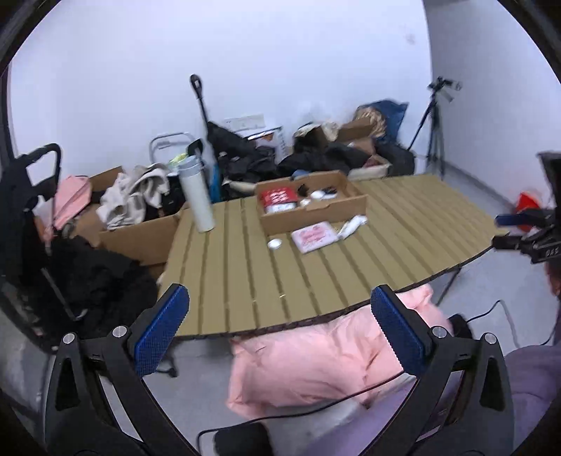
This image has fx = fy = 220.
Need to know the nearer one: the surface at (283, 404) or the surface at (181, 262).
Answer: the surface at (283, 404)
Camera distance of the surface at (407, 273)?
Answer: about 42.9 centimetres
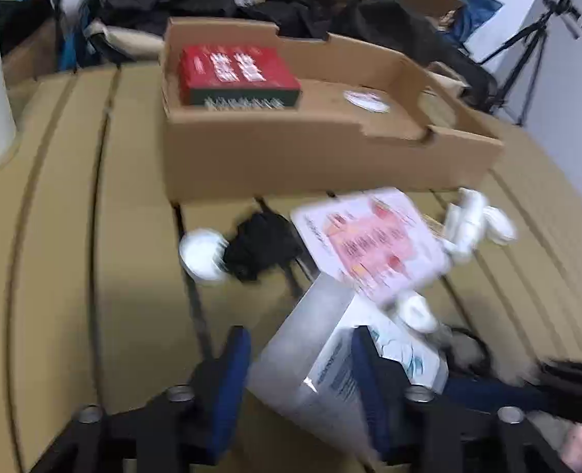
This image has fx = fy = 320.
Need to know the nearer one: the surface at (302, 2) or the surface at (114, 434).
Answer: the surface at (114, 434)
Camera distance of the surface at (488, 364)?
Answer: about 16.3 centimetres
